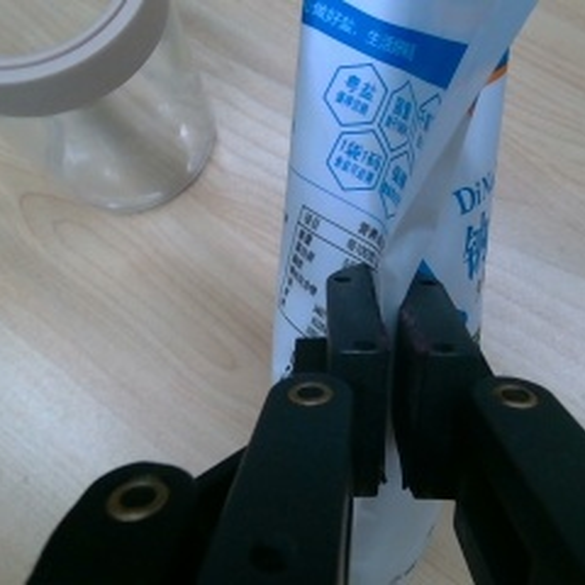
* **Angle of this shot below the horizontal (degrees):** 74°
